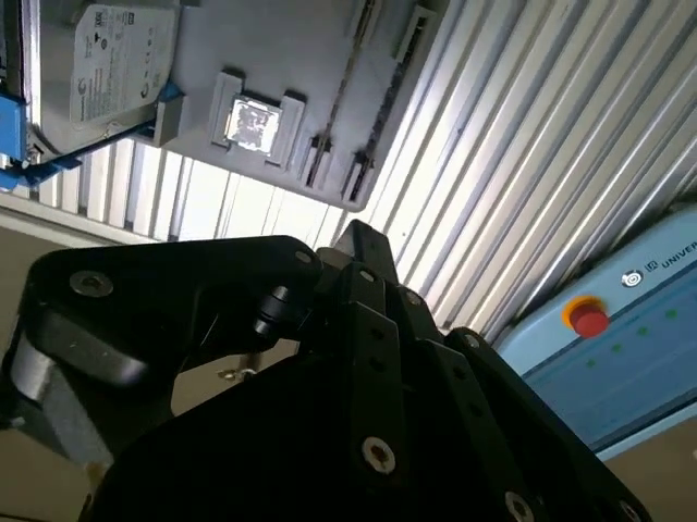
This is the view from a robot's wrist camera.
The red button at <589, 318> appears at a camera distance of 366mm.
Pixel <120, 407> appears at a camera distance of 67mm.
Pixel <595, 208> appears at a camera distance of 371mm.
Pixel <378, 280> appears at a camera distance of 119mm.
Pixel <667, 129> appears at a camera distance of 338mm.
